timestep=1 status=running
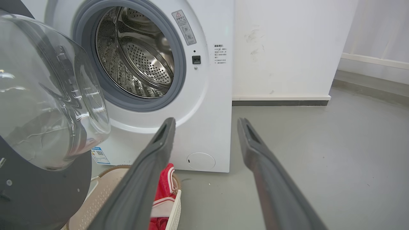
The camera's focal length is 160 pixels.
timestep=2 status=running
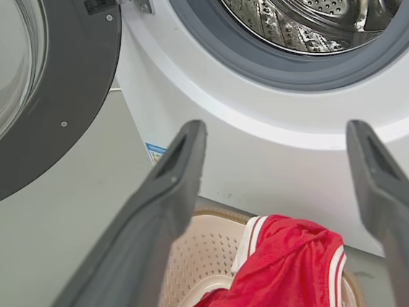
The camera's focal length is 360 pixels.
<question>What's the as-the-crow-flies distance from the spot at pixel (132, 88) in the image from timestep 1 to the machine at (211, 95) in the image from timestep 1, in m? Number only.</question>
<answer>0.503</answer>
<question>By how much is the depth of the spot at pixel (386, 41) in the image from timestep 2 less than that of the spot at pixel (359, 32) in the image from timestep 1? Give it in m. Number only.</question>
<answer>0.855</answer>
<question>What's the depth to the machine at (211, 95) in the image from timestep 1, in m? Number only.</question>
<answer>0.463</answer>
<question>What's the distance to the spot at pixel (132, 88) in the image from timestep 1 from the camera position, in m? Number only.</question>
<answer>0.790</answer>
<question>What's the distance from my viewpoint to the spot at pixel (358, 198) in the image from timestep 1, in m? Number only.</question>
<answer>0.546</answer>
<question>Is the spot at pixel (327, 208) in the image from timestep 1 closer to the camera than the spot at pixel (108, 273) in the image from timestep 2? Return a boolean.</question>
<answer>False</answer>
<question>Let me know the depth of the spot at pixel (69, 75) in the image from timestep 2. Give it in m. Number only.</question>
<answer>0.469</answer>
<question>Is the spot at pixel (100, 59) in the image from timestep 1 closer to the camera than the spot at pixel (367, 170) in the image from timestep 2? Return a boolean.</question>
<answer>False</answer>
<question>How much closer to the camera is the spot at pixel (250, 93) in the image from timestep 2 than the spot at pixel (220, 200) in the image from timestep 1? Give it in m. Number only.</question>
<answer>0.090</answer>
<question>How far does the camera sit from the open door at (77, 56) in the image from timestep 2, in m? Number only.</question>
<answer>0.466</answer>
